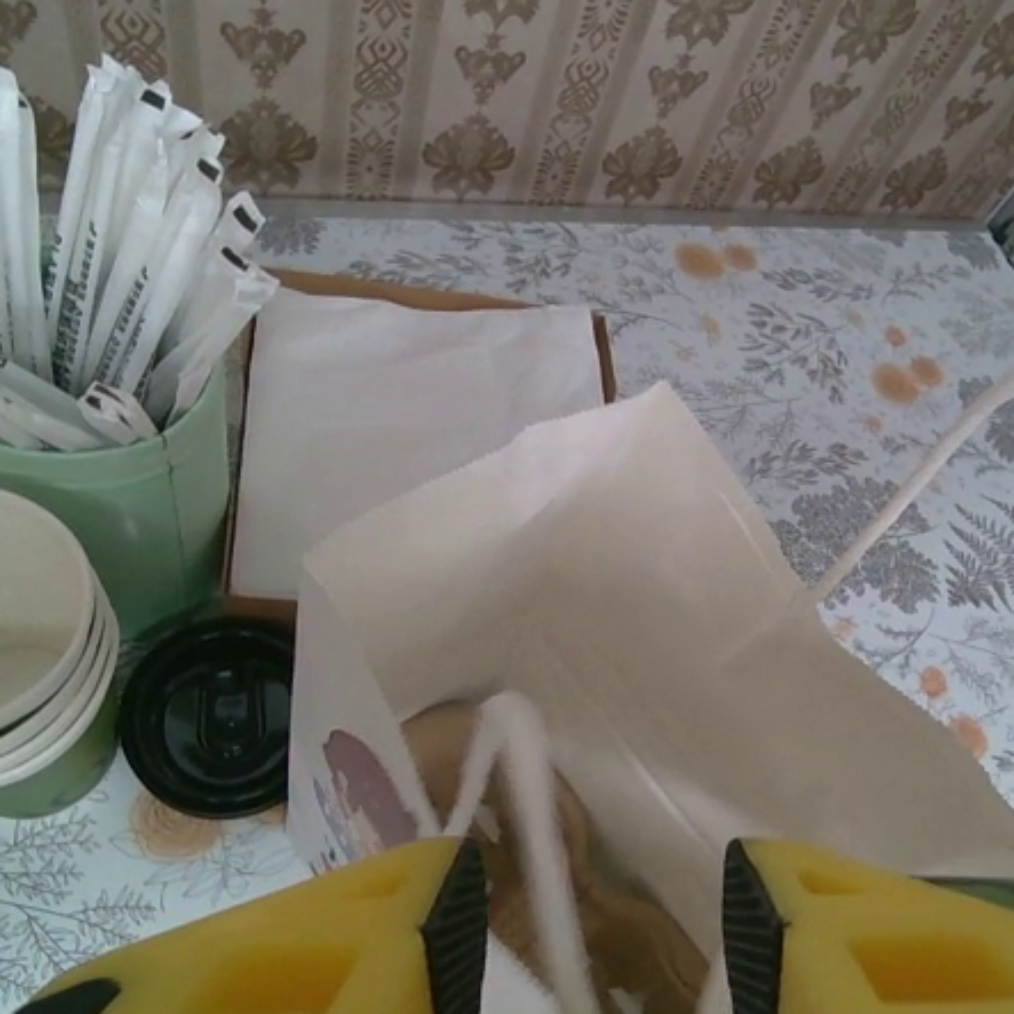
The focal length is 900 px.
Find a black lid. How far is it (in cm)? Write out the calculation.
Location: (207, 699)
Endpoints: (199, 816), (208, 621)
Size in pixels = sqrt((208 - 199)^2 + (816 - 621)^2) = 195 px
Real size: about 8.7 cm
Depth = focal length * real size / size in pixels = 900 * 8.7 / 195 = 40.2 cm
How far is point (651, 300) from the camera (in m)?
0.66
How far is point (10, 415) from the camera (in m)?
0.27
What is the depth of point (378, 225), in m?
0.62
